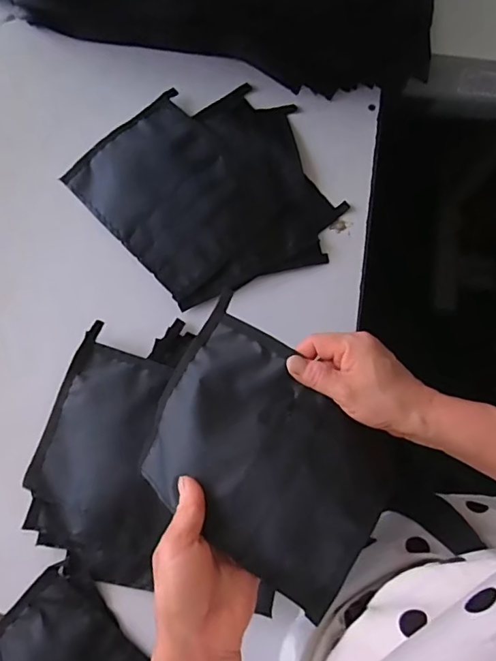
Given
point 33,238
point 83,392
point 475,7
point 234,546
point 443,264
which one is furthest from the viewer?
point 443,264

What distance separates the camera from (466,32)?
74.9 centimetres

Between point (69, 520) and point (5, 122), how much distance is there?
44.7 centimetres

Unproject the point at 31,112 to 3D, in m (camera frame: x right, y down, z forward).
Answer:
(-0.251, -0.253, 0.574)

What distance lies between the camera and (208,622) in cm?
31.7

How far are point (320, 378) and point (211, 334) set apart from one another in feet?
0.34

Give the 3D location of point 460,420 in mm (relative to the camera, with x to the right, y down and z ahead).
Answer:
(153, 64, 355)

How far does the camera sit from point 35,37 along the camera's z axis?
23.07 inches

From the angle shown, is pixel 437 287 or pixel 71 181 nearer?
pixel 71 181

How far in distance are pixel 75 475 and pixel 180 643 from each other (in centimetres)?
21.4

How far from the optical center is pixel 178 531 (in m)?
0.33

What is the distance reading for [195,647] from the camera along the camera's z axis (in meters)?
0.31

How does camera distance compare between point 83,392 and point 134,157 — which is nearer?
point 83,392

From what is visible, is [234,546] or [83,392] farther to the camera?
[83,392]

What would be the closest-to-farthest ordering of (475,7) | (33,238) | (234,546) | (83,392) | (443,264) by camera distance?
(234,546), (83,392), (33,238), (475,7), (443,264)

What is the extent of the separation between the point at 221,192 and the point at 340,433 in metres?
0.29

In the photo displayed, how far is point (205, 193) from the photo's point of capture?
537mm

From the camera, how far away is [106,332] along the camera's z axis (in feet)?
1.68

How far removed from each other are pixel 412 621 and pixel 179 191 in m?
0.44

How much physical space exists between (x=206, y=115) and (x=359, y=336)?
33.9 cm

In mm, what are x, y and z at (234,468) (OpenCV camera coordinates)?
(-10, 103, 370)

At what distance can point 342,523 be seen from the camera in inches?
13.78

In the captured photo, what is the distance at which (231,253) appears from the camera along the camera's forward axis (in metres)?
0.53
